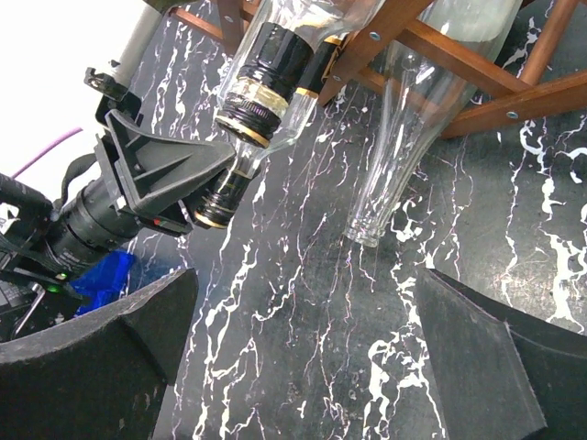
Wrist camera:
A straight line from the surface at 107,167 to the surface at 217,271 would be 21.0 centimeters long.
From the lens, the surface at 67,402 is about 7.1 centimeters away.
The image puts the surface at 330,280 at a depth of 40.0 centimeters.
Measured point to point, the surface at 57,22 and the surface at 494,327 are 82.9 centimeters apart.
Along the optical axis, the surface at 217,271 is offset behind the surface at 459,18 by 22.7 centimeters.
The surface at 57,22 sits 68.7 centimeters from the camera.
